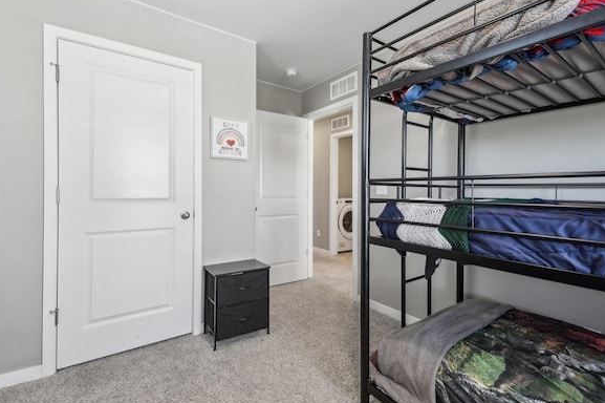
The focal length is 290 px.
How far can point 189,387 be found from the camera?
5.47ft

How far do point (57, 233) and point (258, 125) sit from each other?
211 centimetres

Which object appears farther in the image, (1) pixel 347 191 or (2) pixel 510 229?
(1) pixel 347 191

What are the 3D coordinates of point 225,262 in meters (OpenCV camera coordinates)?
(-0.65, 0.52, 2.47)

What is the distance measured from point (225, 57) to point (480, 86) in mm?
1951

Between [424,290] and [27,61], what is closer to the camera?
[27,61]

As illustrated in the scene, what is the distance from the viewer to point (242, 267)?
2.32 m

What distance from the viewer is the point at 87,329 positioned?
188 centimetres

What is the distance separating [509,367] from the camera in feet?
3.87

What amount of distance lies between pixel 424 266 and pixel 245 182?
164 cm

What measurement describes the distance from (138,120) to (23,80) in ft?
2.07

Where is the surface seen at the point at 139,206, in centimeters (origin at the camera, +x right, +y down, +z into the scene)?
(-116, 3, 205)

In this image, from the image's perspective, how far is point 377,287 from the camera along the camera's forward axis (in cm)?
282

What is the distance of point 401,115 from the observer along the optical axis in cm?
257

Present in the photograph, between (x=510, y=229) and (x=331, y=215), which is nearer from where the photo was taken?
(x=510, y=229)

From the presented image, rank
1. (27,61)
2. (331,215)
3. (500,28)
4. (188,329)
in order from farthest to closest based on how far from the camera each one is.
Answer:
(331,215) > (188,329) > (27,61) > (500,28)

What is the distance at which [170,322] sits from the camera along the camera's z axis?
2.19 meters

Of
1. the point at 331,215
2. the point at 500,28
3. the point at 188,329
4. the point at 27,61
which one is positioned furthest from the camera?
the point at 331,215

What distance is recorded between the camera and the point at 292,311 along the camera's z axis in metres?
2.74

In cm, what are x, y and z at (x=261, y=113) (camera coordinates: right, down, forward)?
(-47, -99, 329)

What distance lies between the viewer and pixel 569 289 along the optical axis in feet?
5.54

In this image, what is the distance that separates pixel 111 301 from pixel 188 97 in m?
1.58

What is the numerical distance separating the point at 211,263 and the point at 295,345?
0.91 m
